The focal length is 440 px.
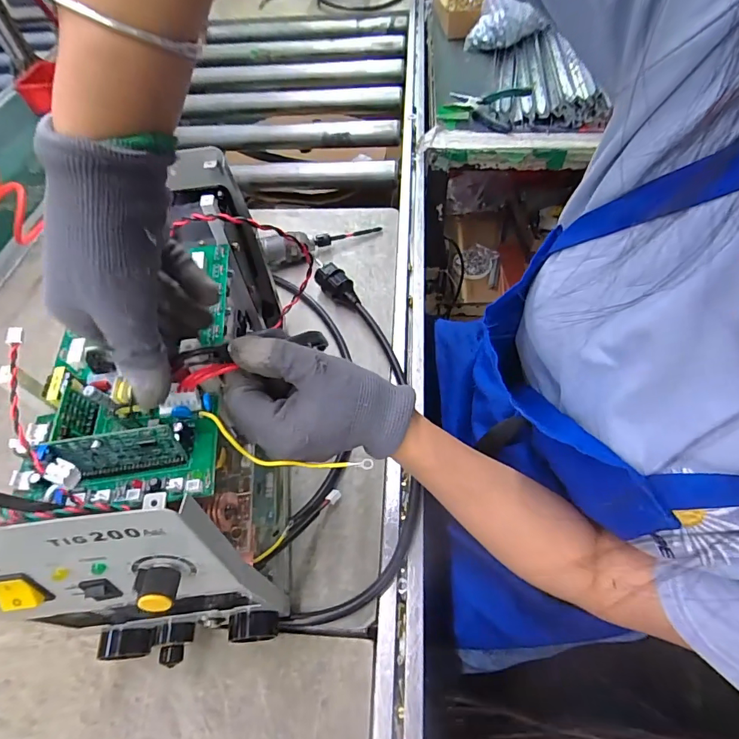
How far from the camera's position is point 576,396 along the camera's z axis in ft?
0.950

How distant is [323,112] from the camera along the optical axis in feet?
3.296

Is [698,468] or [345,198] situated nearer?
[698,468]

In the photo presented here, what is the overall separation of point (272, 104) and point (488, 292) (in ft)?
2.226

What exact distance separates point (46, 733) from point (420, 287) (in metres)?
0.583

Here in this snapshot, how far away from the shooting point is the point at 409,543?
42.7cm

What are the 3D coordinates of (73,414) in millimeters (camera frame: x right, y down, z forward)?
(-191, 29, 283)

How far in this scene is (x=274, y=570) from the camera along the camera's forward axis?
0.404 metres

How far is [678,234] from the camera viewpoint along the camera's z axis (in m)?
0.206

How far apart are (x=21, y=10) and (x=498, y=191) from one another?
5.191ft

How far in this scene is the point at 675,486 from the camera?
0.223 metres

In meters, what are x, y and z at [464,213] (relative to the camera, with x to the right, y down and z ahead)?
(0.261, -0.426, 1.200)

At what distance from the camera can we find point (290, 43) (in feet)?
3.869

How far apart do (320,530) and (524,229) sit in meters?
1.037

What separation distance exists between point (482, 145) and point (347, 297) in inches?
16.64

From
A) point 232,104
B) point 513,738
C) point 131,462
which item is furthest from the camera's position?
point 232,104

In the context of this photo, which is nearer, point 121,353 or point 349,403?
point 121,353

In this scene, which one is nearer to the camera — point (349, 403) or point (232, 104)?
point (349, 403)

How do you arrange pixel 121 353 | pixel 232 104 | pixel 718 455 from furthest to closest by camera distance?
pixel 232 104, pixel 121 353, pixel 718 455

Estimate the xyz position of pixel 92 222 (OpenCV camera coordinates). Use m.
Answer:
(-0.124, -0.066, 0.196)

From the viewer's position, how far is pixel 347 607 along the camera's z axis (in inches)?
15.26

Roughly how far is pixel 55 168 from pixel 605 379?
0.292 meters

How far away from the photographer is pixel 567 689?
651mm
